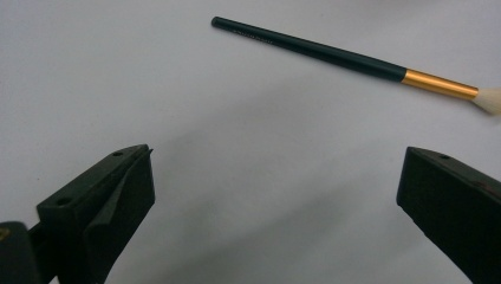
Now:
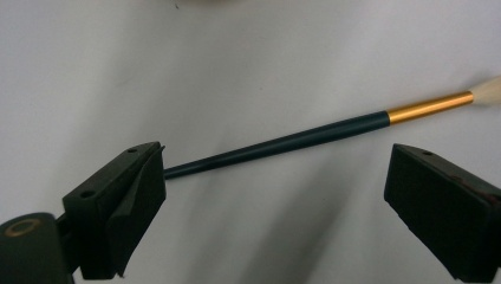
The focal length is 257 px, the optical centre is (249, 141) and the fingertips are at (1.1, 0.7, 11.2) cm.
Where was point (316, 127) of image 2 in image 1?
[339, 48]
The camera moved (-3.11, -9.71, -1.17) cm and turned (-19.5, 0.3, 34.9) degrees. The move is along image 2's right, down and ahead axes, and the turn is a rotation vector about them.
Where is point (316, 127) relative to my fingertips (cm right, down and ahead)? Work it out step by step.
Same point in image 1: (339, 48)
Lens distortion: small
Without the rotation = (339, 48) rotated by (19.5, -0.3, -34.9) degrees = (243, -112)
Shift in y = -112 − 127 = -239 px
Pixels from centre = -112 − 141 = -253 px
Depth = (focal length × move down − pixels from centre × move ahead) ÷ shift = (257 × (-9.71) − (-253) × (-1.17)) ÷ (-239) = (-2495.47 − 296.01) ÷ (-239) = -2791.48 ÷ (-239) = 11.7 cm
Right of the camera = (x − centre x) × depth ÷ focal length = (316 − 249) × 11.7 ÷ 257 = 3.1 cm
Down from the camera = (y − centre y) × depth ÷ focal length = (127 − 141) × 11.7 ÷ 257 = -0.6 cm
From the fingertips = (right, down, depth) − fingertips = (3.1, -0.6, 11.7) − (1.1, 0.7, 11.2) = (2.0, -1.3, 0.5) cm
If I closed now, would that point be between the fingertips? maybe
